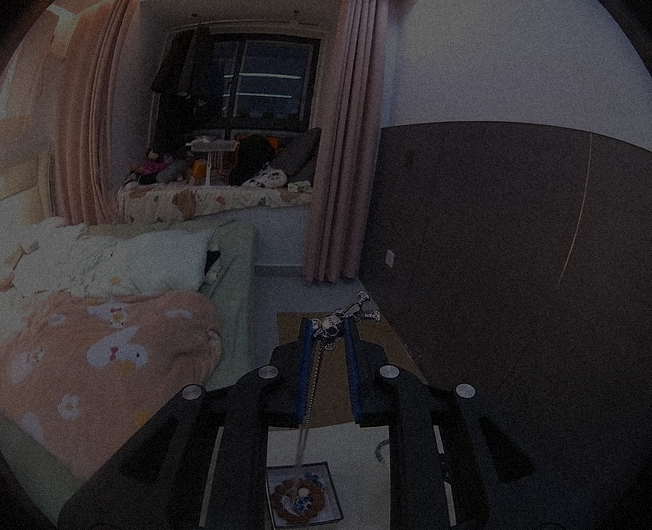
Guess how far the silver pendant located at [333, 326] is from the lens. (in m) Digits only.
0.12

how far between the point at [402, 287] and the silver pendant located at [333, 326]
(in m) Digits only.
1.36

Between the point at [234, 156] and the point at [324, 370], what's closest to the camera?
point at [324, 370]

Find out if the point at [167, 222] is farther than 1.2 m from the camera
yes

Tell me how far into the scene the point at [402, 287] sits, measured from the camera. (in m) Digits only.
1.40

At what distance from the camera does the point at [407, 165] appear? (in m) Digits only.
1.33

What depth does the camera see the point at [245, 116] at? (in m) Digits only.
2.19

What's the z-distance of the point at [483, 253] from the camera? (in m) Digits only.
0.83

